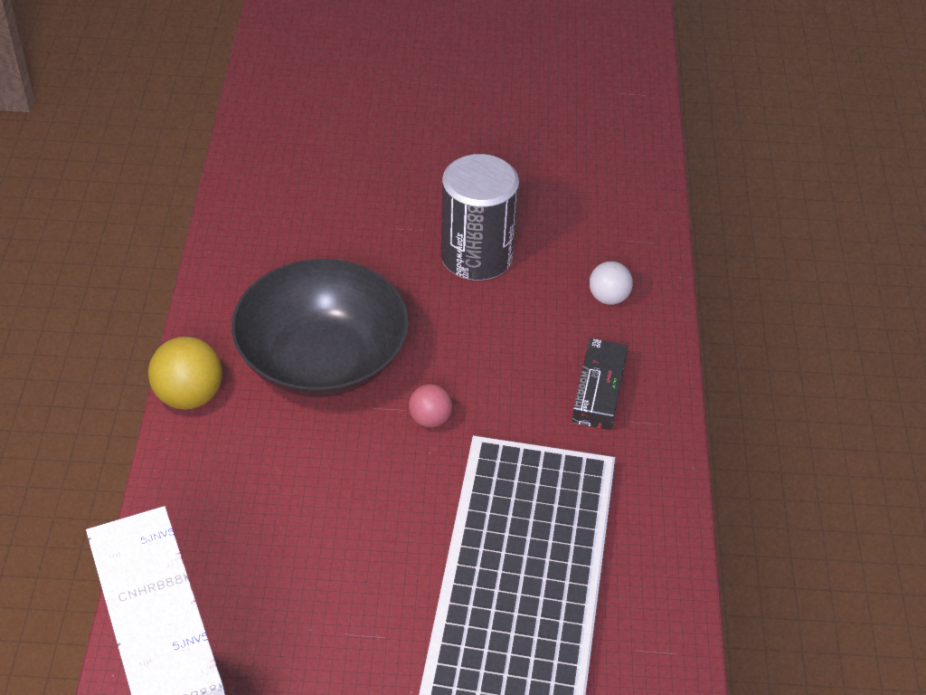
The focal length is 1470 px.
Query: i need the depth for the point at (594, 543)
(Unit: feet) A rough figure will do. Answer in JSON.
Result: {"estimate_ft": 4}
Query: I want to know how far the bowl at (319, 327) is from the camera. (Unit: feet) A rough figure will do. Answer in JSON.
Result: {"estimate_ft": 5}
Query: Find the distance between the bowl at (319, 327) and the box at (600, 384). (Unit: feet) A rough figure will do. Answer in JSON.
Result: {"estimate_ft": 1}
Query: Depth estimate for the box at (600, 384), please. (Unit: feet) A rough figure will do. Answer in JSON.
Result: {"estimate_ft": 4}
